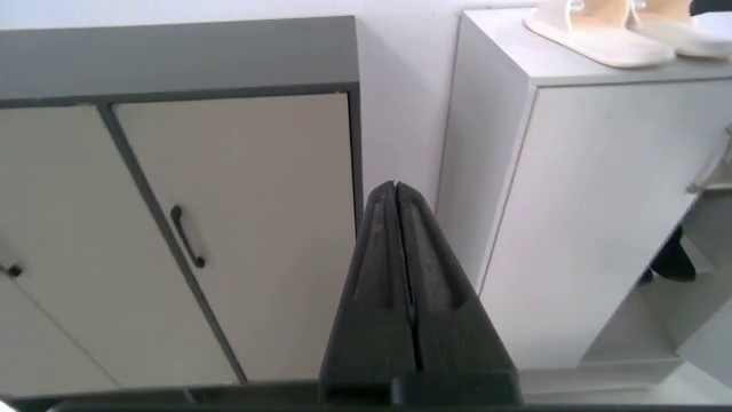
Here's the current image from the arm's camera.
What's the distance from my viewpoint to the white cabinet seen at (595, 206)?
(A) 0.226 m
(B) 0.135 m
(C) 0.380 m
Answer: C
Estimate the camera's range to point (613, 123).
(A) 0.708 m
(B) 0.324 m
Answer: B
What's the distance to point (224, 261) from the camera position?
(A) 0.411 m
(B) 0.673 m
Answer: A
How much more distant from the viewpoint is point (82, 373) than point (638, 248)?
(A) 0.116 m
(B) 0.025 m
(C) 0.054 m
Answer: A
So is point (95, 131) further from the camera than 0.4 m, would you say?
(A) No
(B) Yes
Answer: A
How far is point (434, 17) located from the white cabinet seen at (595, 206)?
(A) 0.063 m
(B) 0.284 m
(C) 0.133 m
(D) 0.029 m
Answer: B
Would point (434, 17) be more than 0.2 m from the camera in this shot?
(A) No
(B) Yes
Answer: B
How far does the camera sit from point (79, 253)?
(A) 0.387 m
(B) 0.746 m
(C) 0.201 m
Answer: A
